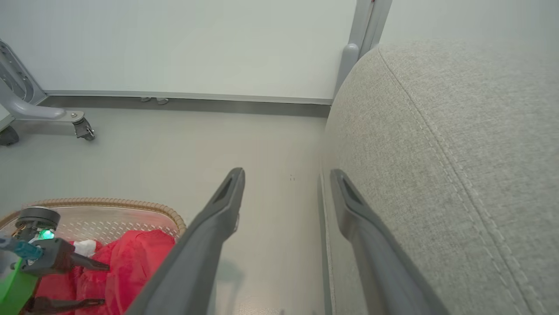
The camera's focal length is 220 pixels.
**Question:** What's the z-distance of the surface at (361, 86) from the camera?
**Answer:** 10.5 in.

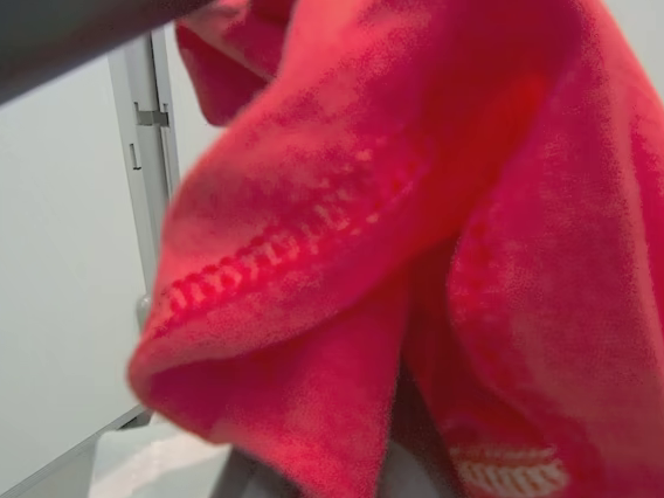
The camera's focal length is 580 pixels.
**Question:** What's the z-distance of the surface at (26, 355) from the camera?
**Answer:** 27.1 in.

